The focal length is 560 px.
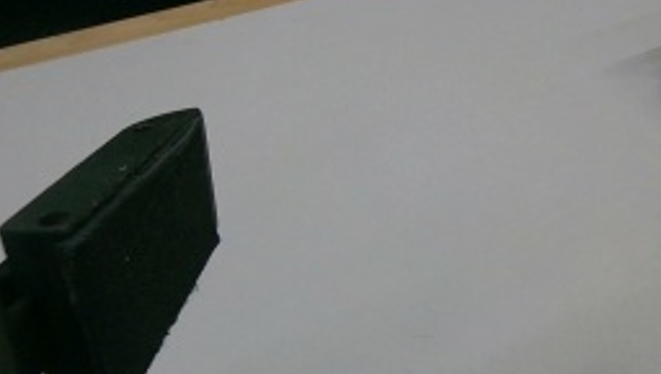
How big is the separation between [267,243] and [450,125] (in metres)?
0.116

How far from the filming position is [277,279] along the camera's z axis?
0.231 meters

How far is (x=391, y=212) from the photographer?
250 mm

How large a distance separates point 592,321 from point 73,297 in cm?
17.6

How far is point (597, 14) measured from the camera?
0.364 metres

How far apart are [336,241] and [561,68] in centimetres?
18.1

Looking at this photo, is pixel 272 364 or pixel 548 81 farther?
pixel 548 81

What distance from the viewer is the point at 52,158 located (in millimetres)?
326

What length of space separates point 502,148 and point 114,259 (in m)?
0.228

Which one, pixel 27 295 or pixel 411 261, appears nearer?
pixel 27 295

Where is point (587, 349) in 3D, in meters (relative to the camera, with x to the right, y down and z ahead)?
(0.088, 0.056, 0.183)

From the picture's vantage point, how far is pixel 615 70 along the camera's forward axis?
0.308m

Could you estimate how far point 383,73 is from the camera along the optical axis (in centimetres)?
34.3

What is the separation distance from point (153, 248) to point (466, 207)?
7.18 inches

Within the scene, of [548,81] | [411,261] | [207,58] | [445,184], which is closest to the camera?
[411,261]

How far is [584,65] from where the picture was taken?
1.036ft

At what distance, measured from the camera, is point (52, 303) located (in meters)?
0.070

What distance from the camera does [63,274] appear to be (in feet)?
0.224

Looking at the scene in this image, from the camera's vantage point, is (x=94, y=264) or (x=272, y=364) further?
(x=272, y=364)

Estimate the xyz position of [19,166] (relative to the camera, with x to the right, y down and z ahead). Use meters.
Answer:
(-0.166, -0.012, 0.325)

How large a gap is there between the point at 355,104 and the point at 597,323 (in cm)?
18.1

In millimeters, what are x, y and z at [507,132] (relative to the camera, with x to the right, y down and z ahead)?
(92, -28, 280)

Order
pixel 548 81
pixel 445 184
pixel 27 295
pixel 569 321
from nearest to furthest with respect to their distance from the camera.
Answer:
pixel 27 295
pixel 569 321
pixel 445 184
pixel 548 81
